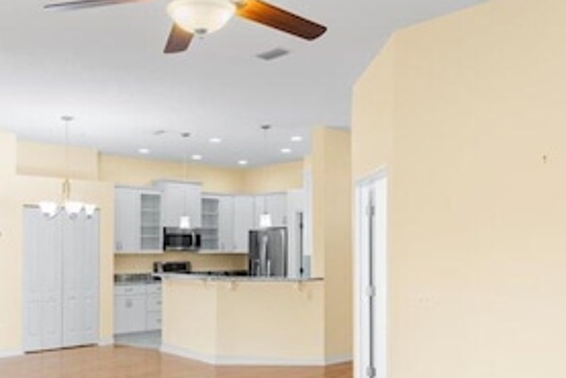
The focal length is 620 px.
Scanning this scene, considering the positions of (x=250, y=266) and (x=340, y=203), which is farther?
(x=250, y=266)

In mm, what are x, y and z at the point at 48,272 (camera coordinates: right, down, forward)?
(-3326, 1185, 8407)

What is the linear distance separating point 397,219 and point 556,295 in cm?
120

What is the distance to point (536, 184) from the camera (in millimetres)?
3750

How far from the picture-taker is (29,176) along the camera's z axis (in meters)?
8.32

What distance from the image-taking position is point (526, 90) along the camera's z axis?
3845 mm

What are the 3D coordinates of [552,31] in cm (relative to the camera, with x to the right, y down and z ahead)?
(148, -86, 375)

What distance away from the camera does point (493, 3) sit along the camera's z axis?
4020 mm

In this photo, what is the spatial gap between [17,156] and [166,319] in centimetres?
313

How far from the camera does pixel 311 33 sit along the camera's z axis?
3041 millimetres

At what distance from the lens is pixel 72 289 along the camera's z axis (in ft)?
28.4

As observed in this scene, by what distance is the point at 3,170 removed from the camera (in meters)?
7.95

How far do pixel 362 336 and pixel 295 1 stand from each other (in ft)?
10.3

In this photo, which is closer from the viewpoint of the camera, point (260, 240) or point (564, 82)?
point (564, 82)

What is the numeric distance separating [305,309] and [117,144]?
3.67 metres

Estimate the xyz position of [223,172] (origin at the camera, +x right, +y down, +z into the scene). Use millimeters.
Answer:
(-1139, -281, 11596)

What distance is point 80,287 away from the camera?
877 cm

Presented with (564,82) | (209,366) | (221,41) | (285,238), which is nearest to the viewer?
(564,82)

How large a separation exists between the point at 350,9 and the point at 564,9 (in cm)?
120

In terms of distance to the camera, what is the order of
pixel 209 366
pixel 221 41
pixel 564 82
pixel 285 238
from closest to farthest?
pixel 564 82 < pixel 221 41 < pixel 209 366 < pixel 285 238

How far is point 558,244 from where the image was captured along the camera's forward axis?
3.62 metres

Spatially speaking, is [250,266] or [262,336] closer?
[262,336]

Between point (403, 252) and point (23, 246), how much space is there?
578cm
